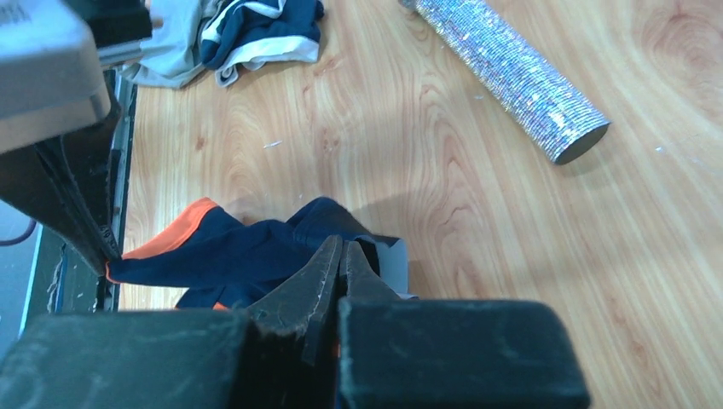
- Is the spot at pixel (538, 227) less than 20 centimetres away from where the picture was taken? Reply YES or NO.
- NO
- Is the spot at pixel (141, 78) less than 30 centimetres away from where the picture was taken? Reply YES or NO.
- NO
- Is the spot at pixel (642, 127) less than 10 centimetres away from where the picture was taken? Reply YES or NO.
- NO
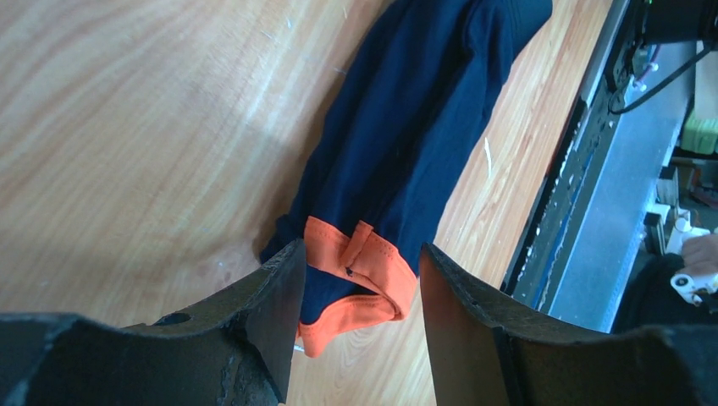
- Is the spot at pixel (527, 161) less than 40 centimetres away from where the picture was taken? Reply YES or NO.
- YES
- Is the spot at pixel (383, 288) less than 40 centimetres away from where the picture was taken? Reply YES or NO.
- YES
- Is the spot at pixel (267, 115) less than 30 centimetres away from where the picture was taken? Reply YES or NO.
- YES
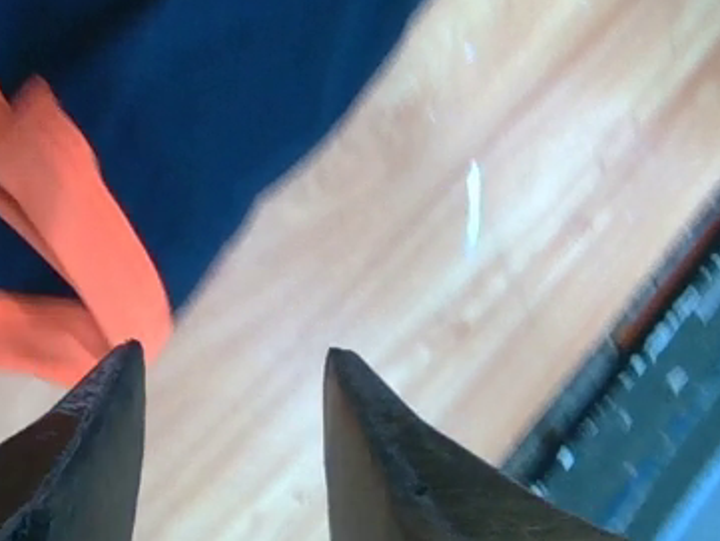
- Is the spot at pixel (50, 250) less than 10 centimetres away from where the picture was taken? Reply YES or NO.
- NO
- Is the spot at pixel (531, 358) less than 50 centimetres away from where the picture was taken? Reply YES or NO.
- YES
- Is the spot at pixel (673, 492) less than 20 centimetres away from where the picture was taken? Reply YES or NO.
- NO
